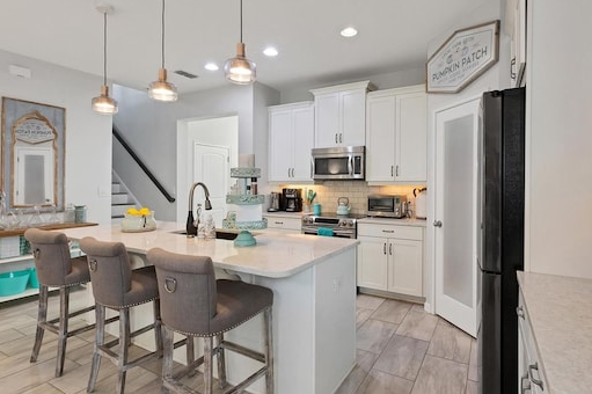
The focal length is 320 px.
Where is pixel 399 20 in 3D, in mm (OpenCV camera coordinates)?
(943, -1612, 2769)

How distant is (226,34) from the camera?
3.11m

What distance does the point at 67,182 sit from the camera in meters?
4.27

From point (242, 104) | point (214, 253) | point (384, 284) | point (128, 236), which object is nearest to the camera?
point (214, 253)

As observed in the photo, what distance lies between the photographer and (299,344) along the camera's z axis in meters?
1.94

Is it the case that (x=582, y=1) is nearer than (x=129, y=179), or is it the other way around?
(x=582, y=1)

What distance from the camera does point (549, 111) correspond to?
4.60 ft

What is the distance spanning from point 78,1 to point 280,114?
2632mm

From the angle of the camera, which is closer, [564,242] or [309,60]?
[564,242]

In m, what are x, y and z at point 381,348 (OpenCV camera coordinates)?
(0.71, 1.24, 2.68)

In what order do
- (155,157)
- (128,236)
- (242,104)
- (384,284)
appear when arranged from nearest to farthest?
(128,236) < (384,284) < (242,104) < (155,157)

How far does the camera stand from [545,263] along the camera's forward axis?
1.46 m

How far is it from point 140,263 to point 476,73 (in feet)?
10.5

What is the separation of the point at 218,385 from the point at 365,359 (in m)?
1.08

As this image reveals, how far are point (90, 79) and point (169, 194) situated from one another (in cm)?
199

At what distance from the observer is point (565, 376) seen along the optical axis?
2.41 feet

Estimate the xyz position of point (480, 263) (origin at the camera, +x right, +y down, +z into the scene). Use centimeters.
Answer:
(103, 37, 175)

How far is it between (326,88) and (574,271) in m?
3.46

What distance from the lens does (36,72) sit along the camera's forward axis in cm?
393

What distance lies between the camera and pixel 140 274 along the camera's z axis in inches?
89.1

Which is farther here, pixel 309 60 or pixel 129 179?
pixel 129 179

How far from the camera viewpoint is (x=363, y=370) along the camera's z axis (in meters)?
2.37

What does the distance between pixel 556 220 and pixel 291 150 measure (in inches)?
140
